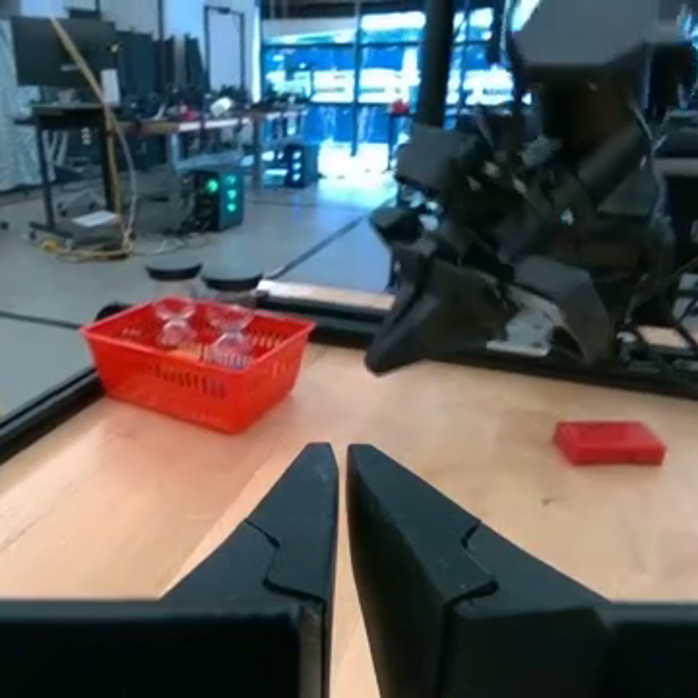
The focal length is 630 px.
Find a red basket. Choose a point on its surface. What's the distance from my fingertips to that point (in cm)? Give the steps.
Where the fingertips would meet: at (336, 465), depth ~ 11.0 cm
Red basket: at (220, 396), depth ~ 43.9 cm
Forward = object depth - fingertip depth = 43.9 - 11.0 = 32.9 cm
Right of the fingertips ~ -5.1 cm
Down from the fingertips ~ 1.0 cm
Straight-line distance = sqrt(forward**2 + right**2 + down**2) = sqrt(32.9**2 + (-5.1)**2 + 1.0**2) = 33.3 cm
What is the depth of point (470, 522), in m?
0.075
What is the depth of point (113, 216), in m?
4.100
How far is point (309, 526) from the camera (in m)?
0.074
